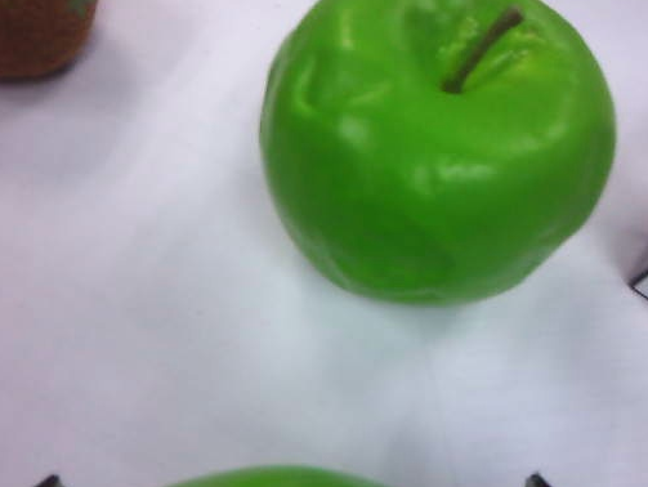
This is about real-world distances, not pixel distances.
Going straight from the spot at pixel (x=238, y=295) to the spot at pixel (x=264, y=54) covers 8.9 cm.
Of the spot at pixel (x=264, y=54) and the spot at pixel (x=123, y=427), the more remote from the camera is the spot at pixel (x=264, y=54).
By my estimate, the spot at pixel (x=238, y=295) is 16.3 cm from the camera.
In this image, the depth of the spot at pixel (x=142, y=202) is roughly 17.5 cm.
